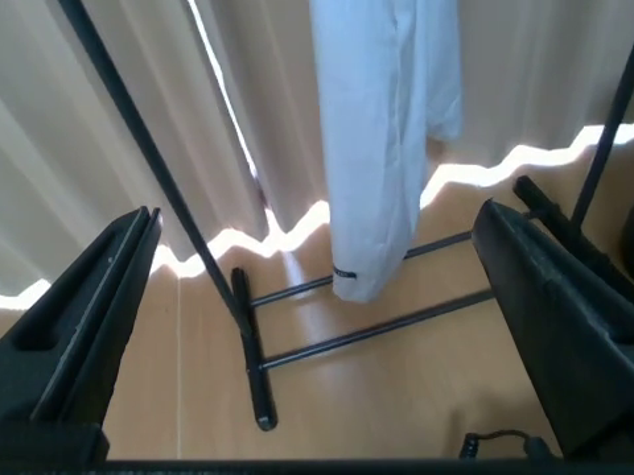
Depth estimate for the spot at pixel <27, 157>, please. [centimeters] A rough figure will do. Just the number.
80

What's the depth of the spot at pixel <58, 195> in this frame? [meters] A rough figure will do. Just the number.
0.88

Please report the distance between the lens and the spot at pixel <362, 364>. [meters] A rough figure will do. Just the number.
0.84

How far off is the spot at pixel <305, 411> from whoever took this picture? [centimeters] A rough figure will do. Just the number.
80

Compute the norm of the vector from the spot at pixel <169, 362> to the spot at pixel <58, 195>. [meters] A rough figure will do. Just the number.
0.43

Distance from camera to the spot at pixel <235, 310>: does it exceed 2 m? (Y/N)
N

